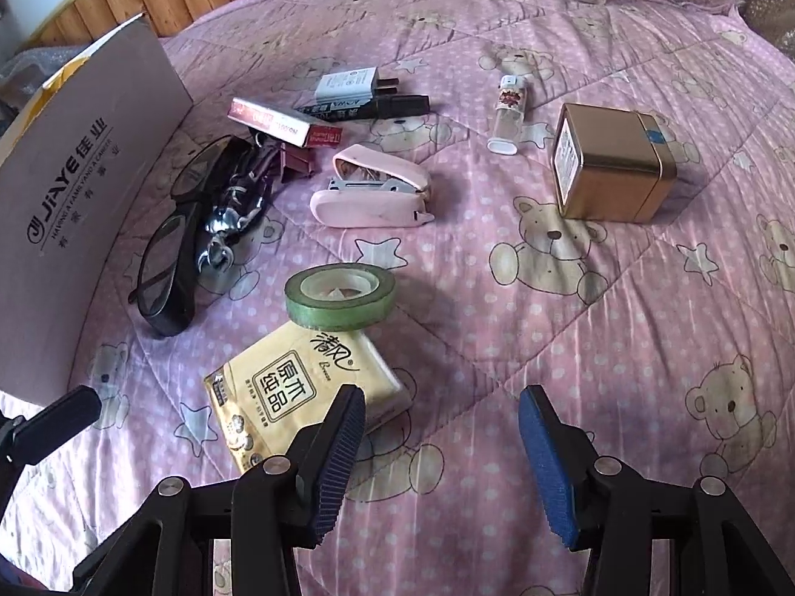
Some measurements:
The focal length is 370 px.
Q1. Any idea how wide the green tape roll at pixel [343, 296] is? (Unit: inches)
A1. About 1.7 in.

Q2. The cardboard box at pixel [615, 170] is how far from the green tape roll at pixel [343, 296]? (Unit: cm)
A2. About 13.1 cm.

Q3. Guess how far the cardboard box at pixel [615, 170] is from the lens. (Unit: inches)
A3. About 5.8 in.

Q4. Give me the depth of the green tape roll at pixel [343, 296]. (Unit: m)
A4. About 0.147 m.

